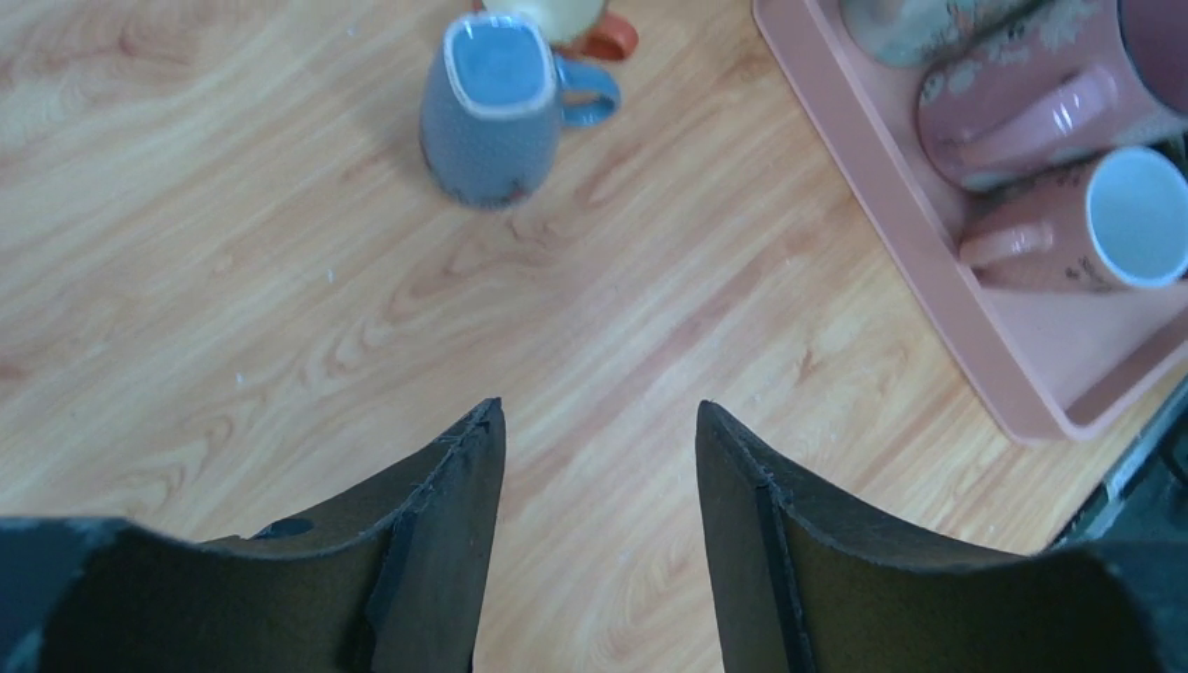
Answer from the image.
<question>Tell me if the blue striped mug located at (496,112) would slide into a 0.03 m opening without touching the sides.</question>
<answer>nope</answer>
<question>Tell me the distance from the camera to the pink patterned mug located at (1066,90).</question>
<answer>0.256 m</answer>
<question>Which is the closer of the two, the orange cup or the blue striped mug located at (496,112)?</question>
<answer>the blue striped mug</answer>
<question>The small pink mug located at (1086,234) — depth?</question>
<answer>0.281 m</answer>
